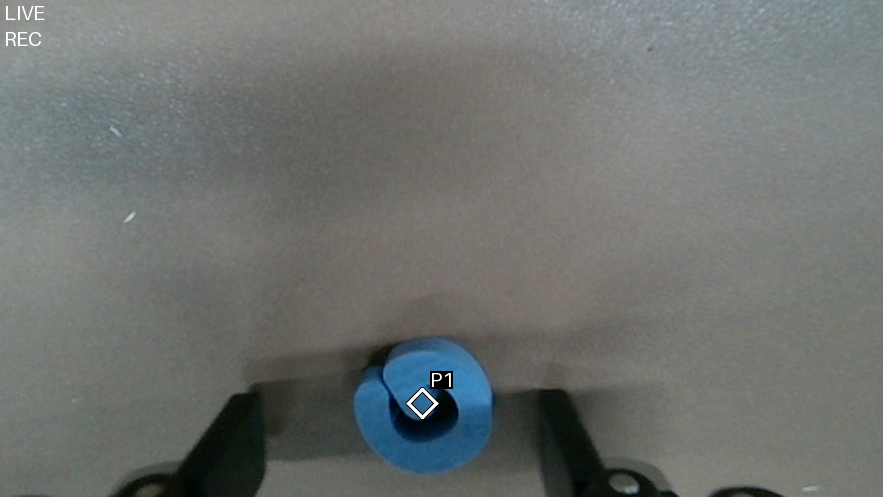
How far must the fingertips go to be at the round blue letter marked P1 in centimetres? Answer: It's 2.3 cm.
